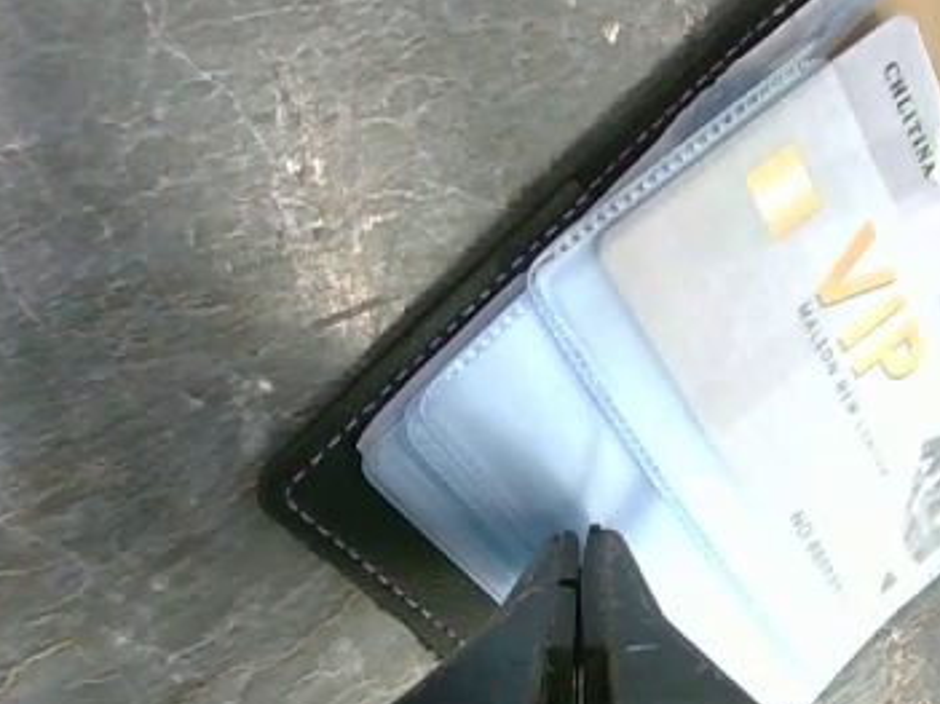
### Suppose a robot must pull the card holder at <317, 491>, not push it, so it ends up further off-centre in the image. Which side of the card holder at <317, 491> should the gripper hold, right or left?
Left.

### Is the strip of image to the left of the card holder at <317, 491> wider than the strip to its right?
No.

